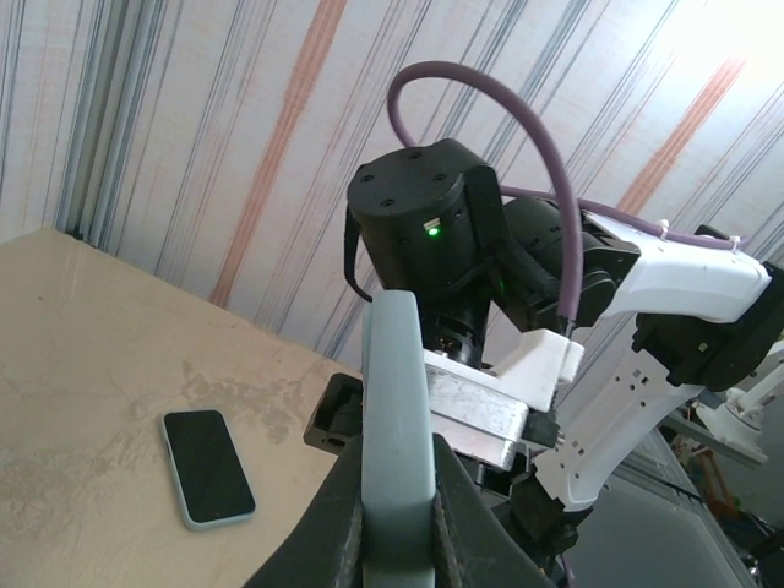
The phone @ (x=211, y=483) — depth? 50.3 centimetres.
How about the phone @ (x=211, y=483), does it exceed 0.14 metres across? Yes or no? No.
